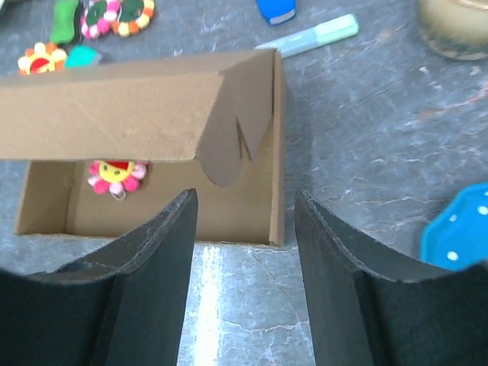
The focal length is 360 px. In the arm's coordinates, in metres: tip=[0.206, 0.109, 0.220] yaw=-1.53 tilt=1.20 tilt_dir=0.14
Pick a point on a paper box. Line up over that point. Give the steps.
Paper box: at (199, 116)
Spot straight below the gripper: (300, 238)
Offset right in the picture: about -0.018 m
Offset up in the picture: about 0.036 m
Picture right, in the arm's axes = (cos(yaw), sin(yaw)) = (cos(-1.53), sin(-1.53)) = (0.041, -0.999)
Picture up, in the arm's axes = (-sin(yaw), cos(yaw)) = (0.999, 0.041)
Move = offset right * picture right + offset up * picture up = -0.018 * (0.041, -0.999) + 0.036 * (0.999, 0.041) = (0.035, 0.019) m
Target = tip + move = (0.206, 0.109) + (0.035, 0.019) = (0.241, 0.128) m
Length of the move = sqrt(0.035^2 + 0.019^2) = 0.040 m
Lined up already (within 0.02 m)? 0.040 >= 0.02, so no
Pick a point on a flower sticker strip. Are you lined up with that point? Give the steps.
Flower sticker strip: at (137, 11)
Spot straight below the gripper: (300, 238)
Offset right in the picture: about -0.192 m
Offset up in the picture: about 0.288 m
Picture right, in the arm's axes = (cos(yaw), sin(yaw)) = (cos(-1.53), sin(-1.53)) = (0.041, -0.999)
Picture up, in the arm's axes = (-sin(yaw), cos(yaw)) = (0.999, 0.041)
Move = offset right * picture right + offset up * picture up = -0.192 * (0.041, -0.999) + 0.288 * (0.999, 0.041) = (0.280, 0.204) m
Target = tip + move = (0.206, 0.109) + (0.280, 0.204) = (0.486, 0.313) m
Length of the move = sqrt(0.280^2 + 0.204^2) = 0.346 m
Lined up (within 0.02 m)? 0.346 >= 0.02, so no
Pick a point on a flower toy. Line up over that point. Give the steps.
Flower toy: at (115, 177)
Spot straight below the gripper: (300, 238)
Offset right in the picture: about -0.193 m
Offset up in the picture: about 0.067 m
Picture right, in the arm's axes = (cos(yaw), sin(yaw)) = (cos(-1.53), sin(-1.53)) = (0.041, -0.999)
Picture up, in the arm's axes = (-sin(yaw), cos(yaw)) = (0.999, 0.041)
Move = offset right * picture right + offset up * picture up = -0.193 * (0.041, -0.999) + 0.067 * (0.999, 0.041) = (0.059, 0.196) m
Target = tip + move = (0.206, 0.109) + (0.059, 0.196) = (0.265, 0.305) m
Length of the move = sqrt(0.059^2 + 0.196^2) = 0.205 m
Lined up already (within 0.02 m)? 0.205 >= 0.02, so no
